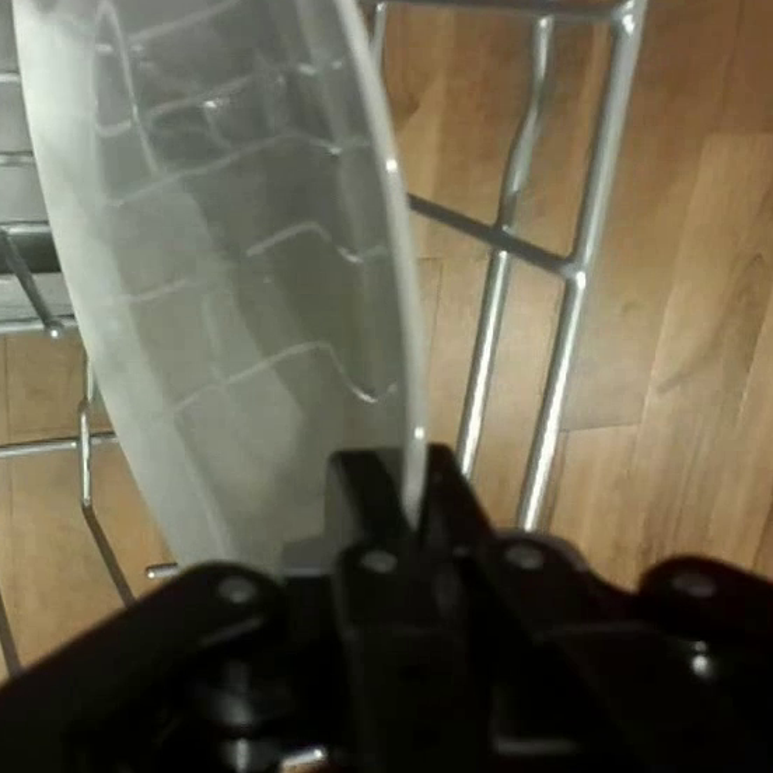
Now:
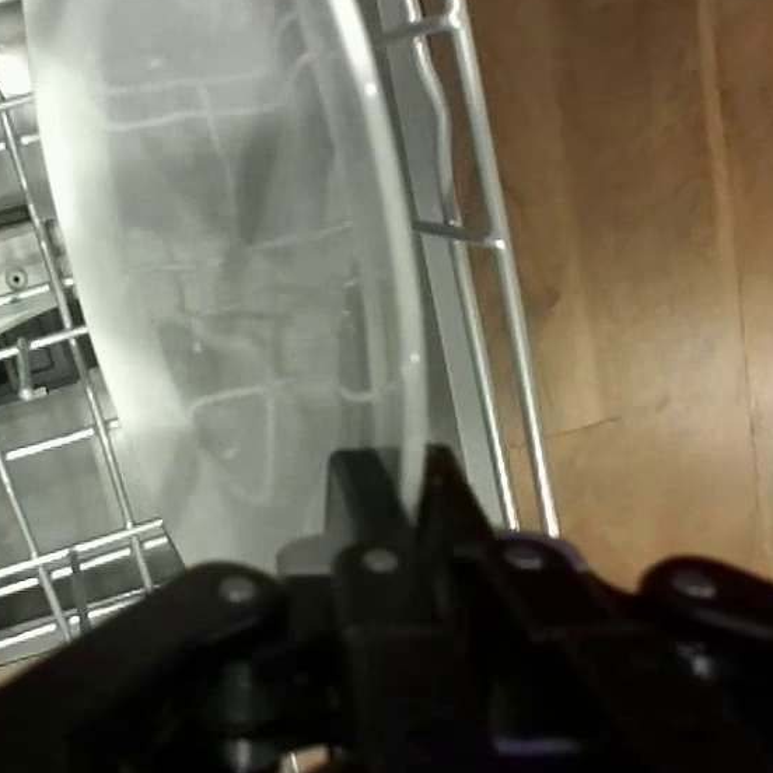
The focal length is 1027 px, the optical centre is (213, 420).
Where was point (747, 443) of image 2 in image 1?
[549, 320]
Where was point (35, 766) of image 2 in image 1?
on the gripper
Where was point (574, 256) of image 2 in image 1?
[443, 69]
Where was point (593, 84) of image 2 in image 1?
out of view
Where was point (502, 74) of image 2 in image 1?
out of view
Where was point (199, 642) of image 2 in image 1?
on the gripper
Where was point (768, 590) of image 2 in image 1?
on the gripper
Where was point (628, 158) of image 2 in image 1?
out of view
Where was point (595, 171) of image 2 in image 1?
out of view
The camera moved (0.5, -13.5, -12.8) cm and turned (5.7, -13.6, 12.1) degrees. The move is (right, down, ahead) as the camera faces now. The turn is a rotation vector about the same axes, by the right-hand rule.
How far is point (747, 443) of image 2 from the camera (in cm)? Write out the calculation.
Match in image 1: (549, 320)
Lens distortion: small
Without the rotation = (549, 320) rotated by (-5.7, 13.6, -12.1) degrees = (819, 314)
Parallax in y = 314 - 443 = -129 px
Pixels from centre = 314 - 420 = -106 px
Depth = (focal length * move down - pixels from centre * move ahead) / parallax = (1027 * (-13.5) - (-106) * (-12.8)) / (-129) = (-13864.5 - 1356.8) / (-129) = -15221.3 / (-129) = 118.0 cm
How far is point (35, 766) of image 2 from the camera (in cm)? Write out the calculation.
Match in image 1: it moves with the camera, so can't triangulate
Estimated depth ~ 9.1 cm
